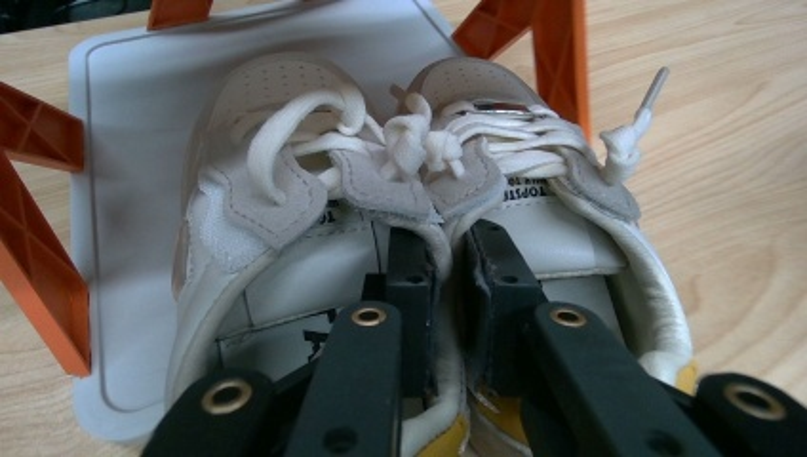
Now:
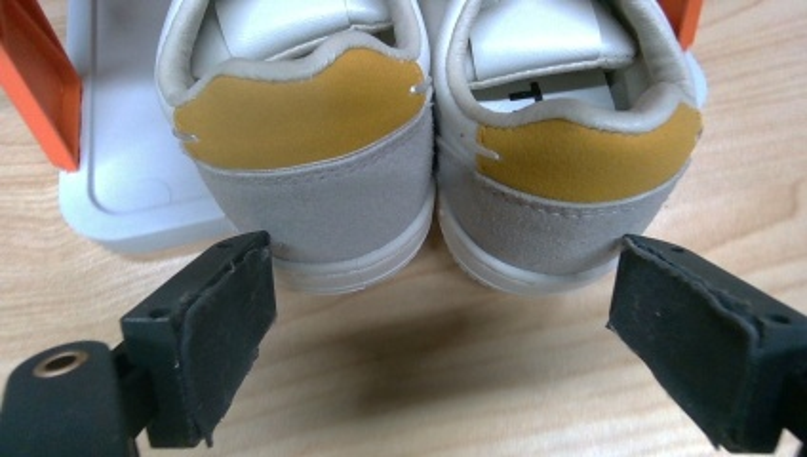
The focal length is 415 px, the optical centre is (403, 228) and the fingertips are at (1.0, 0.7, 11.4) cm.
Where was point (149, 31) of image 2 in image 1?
[147, 230]
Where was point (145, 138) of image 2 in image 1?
[150, 330]
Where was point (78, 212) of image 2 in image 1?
[93, 415]
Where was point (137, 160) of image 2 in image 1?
[145, 353]
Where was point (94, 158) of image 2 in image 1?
[104, 359]
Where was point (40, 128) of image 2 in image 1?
[53, 337]
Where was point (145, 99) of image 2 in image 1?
[149, 292]
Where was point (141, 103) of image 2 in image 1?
[145, 297]
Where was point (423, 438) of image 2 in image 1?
out of view
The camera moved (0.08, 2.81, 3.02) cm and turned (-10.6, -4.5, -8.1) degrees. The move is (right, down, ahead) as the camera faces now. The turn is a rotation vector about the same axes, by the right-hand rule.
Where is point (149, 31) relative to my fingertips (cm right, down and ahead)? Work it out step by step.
Same point in image 1: (147, 230)
Lens distortion: small
Without the rotation = (147, 230) rotated by (10.6, 4.5, 8.1) degrees = (192, 121)
Parallax in y = 121 - 31 = 90 px
Pixels from centre = 121 - 228 = -107 px
Depth = (focal length · move down - pixels from centre · move ahead) / parallax = (415 · 2.81 - (-107) · 3.02) / 90 = (1166.15 - (-323.14)) / 90 = 1489.29 / 90 = 16.5 cm
Right of the camera ≈ -10.2 cm
Down from the camera ≈ -8.0 cm
From the fingertips = (right, down, depth) - fingertips = (-10.2, -8.0, 16.5) - (1.0, 0.7, 11.4) = (-11.2, -8.7, 5.1) cm
Between the fingers? no
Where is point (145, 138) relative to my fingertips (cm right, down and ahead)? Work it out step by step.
Same point in image 1: (150, 330)
Lens distortion: small
Without the rotation = (150, 330) rotated by (10.6, 4.5, 8.1) degrees = (191, 217)
Parallax in y = 217 - 138 = 79 px
Pixels from centre = 217 - 228 = -11 px
Depth = (focal length · move down - pixels from centre · move ahead) / parallax = (415 · 2.81 - (-11) · 3.02) / 79 = (1166.15 - (-33.22)) / 79 = 1199.37 / 79 = 15.2 cm
Right of the camera ≈ -9.6 cm
Down from the camera ≈ -3.4 cm
From the fingertips = (right, down, depth) - fingertips = (-9.6, -3.4, 15.2) - (1.0, 0.7, 11.4) = (-10.6, -4.1, 3.8) cm
Between the fingers? no
